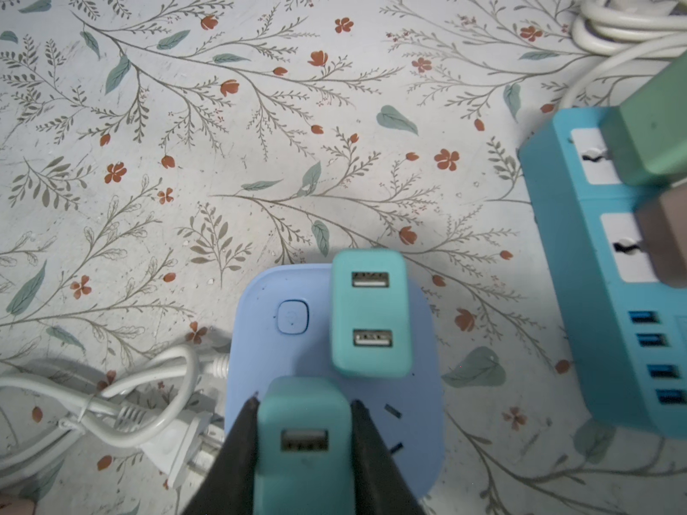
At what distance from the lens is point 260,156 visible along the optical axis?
0.655 ft

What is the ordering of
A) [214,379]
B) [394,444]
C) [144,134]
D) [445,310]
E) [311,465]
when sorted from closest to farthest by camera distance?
[311,465]
[394,444]
[214,379]
[445,310]
[144,134]

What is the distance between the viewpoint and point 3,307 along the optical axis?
0.157 m

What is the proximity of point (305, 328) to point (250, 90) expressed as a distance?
182 mm

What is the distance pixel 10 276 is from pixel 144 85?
16.2 cm

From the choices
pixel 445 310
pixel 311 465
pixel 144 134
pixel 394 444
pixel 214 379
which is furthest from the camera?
pixel 144 134

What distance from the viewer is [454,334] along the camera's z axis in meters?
0.174

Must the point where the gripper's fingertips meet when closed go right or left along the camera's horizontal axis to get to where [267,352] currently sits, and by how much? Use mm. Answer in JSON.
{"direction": "left", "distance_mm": 23}

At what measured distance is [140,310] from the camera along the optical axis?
164 mm

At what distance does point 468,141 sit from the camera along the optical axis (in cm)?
21.2

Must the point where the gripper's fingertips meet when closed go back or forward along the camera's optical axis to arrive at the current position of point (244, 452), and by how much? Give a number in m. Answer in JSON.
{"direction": "back", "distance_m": 0.026}

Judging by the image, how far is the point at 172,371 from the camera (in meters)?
0.149

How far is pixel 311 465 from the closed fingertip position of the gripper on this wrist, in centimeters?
1.8

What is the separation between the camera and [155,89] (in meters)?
0.212

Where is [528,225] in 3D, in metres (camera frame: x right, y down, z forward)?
(0.113, -0.019, 0.196)

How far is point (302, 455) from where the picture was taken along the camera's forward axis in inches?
3.02

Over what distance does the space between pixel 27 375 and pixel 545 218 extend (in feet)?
1.019

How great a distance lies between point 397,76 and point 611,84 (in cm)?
15.1

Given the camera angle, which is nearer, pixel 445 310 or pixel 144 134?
pixel 445 310

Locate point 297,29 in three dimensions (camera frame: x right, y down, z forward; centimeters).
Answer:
(-4.0, -18.0, 23.7)

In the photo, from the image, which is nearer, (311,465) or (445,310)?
(311,465)

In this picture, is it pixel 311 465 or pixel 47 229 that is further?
pixel 47 229

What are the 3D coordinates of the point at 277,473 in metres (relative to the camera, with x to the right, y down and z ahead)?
(-0.018, 0.053, 0.075)

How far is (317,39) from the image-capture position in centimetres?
23.4

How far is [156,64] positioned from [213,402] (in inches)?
9.87

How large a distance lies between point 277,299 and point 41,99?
0.870 feet

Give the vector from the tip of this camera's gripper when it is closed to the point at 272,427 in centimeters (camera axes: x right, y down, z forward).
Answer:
(-0.6, -0.6, -1.8)
